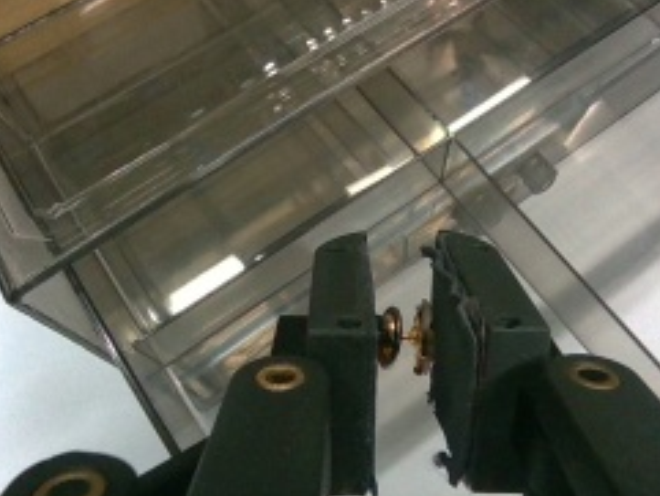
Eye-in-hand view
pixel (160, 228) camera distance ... 20.7 cm.
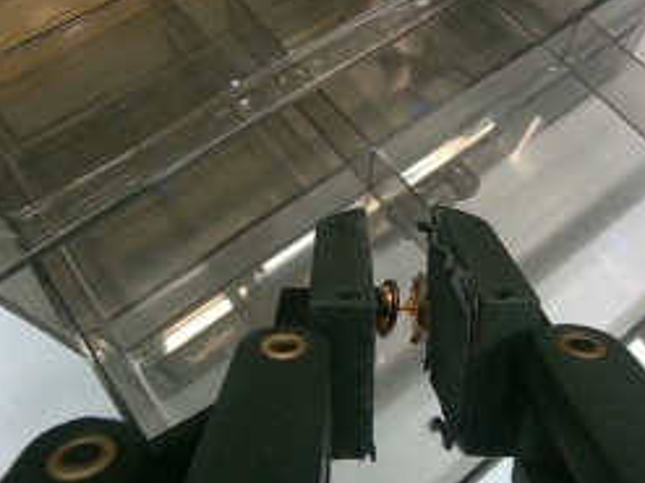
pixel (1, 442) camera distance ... 19.0 cm.
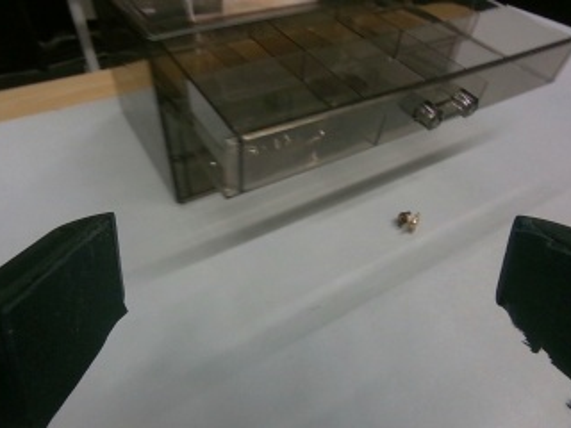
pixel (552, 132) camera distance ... 32.9 cm.
